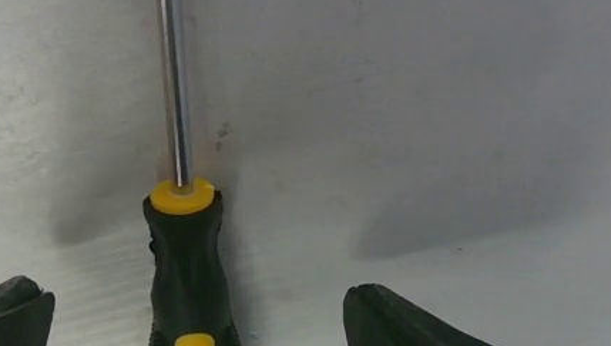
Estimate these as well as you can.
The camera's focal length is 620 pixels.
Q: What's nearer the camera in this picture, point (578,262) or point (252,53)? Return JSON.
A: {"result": "point (252,53)"}
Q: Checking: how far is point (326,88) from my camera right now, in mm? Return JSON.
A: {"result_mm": 135}
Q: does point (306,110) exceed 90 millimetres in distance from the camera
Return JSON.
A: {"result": true}
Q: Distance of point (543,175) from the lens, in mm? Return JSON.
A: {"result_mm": 154}
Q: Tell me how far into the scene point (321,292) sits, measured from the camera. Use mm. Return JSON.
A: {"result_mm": 167}
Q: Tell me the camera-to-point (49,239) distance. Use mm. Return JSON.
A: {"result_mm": 148}
